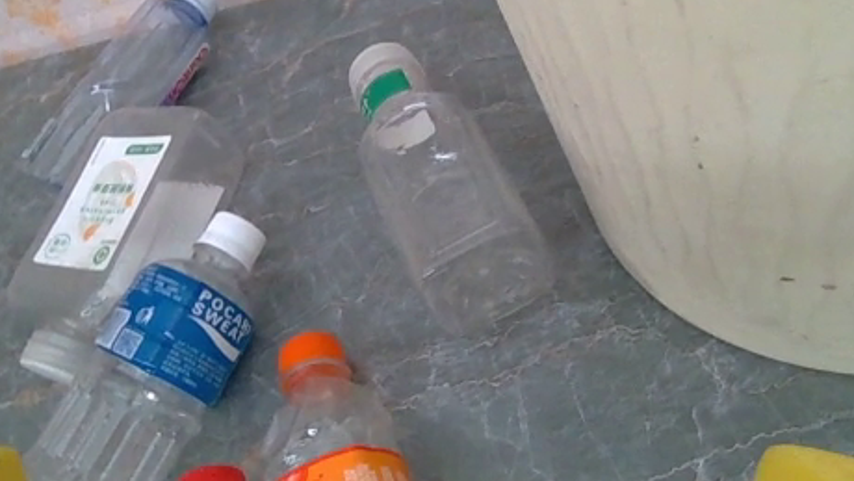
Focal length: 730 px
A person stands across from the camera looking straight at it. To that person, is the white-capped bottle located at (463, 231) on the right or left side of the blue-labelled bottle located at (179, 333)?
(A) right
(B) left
B

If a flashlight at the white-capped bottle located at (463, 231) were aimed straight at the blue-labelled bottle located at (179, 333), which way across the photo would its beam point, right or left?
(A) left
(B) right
A

